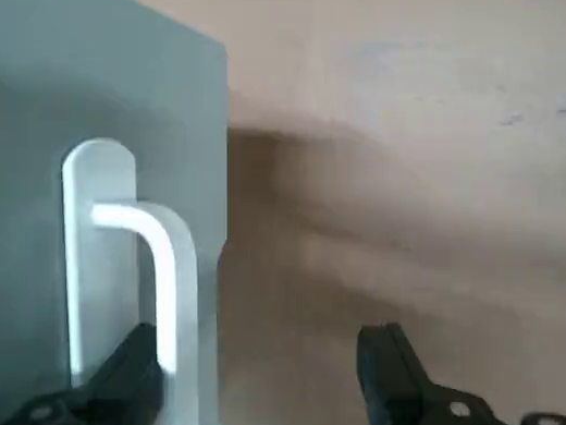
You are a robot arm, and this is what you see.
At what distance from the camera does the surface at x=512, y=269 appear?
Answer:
About 12.8 inches
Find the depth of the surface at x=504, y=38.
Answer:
About 12.0 inches
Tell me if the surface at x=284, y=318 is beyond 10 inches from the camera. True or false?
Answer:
True
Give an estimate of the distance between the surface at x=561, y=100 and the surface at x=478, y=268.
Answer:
About 5.5 inches
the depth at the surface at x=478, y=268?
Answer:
About 13.1 inches
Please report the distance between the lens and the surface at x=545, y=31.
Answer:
About 11.6 inches
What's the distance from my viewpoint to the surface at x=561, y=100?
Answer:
About 11.7 inches
